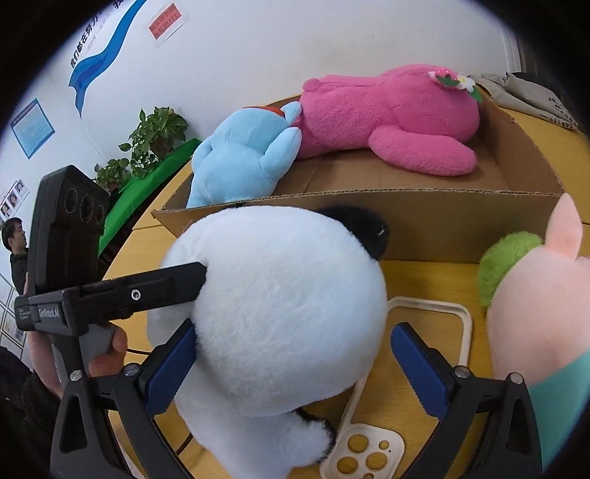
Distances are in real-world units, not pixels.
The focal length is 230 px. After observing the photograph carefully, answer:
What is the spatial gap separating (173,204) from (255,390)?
29.9 cm

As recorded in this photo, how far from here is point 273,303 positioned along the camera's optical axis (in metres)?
0.098

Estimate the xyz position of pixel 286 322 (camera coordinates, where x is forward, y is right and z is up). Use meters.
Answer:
(0.096, -0.004, -0.029)

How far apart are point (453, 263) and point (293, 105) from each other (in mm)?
289

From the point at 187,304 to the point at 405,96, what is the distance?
303 mm

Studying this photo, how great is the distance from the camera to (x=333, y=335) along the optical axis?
0.315 ft

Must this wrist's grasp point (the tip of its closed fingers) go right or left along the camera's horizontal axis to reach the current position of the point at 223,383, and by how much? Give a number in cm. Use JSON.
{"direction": "left", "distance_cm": 3.8}

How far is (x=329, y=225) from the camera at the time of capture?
0.116 m

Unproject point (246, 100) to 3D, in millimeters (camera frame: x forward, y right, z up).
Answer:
(900, -241, 752)

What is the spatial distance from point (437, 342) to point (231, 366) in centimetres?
13.9

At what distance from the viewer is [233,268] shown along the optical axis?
105 mm

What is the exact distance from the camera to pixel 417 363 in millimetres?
78

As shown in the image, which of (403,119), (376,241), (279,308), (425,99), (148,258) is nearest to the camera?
(279,308)

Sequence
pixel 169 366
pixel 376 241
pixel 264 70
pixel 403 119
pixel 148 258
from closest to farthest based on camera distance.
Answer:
1. pixel 169 366
2. pixel 376 241
3. pixel 403 119
4. pixel 148 258
5. pixel 264 70

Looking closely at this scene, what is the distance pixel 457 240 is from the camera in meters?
0.138

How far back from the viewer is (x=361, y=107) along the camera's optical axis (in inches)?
9.42

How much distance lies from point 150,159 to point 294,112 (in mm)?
1227

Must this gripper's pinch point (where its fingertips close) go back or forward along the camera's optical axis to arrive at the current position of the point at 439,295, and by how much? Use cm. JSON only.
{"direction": "forward", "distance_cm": 2.5}

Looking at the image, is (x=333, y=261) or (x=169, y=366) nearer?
(x=169, y=366)

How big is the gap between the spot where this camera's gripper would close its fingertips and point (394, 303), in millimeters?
85

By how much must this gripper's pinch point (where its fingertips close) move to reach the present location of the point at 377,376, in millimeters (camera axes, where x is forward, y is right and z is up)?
(9, 56, -49)

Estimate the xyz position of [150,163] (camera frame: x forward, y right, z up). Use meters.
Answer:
(1.082, -0.878, 0.556)

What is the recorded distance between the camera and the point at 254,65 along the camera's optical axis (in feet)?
2.398

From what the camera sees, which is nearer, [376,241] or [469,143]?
[376,241]

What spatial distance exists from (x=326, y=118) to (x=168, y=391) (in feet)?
1.047

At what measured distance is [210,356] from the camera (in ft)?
0.328

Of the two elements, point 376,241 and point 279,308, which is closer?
point 279,308
